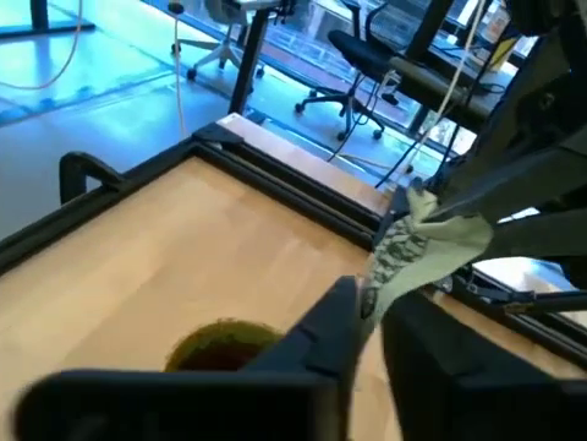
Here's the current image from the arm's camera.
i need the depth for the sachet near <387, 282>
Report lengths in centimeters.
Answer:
9 centimeters, roughly.
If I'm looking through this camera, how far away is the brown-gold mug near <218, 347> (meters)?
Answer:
The camera is 0.29 meters from the brown-gold mug near <218, 347>.
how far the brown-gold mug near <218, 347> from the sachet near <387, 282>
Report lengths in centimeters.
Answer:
Roughly 22 centimeters in a straight line.
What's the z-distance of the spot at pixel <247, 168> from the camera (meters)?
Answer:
Its depth is about 0.60 meters.
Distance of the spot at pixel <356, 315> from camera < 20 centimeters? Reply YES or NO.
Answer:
YES
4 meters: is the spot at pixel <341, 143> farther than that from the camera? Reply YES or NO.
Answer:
NO
